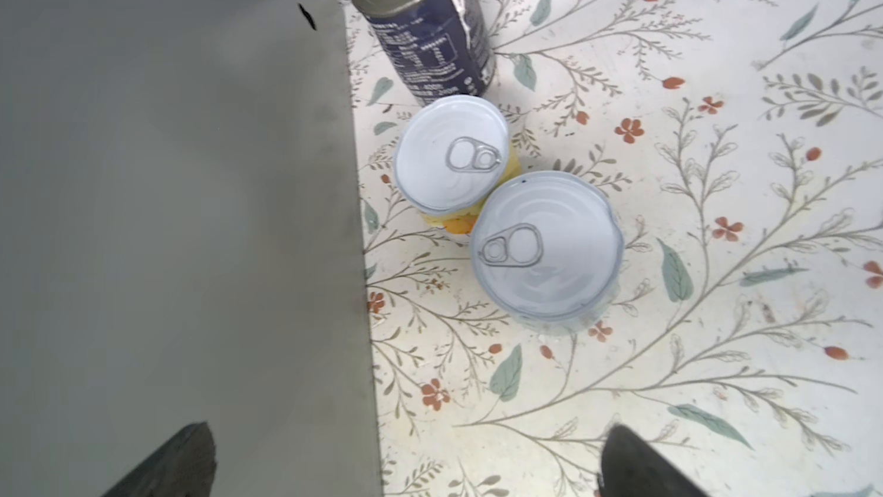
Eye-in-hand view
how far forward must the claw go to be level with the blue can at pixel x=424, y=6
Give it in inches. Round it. About 8 in
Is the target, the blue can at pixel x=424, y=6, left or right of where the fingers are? Right
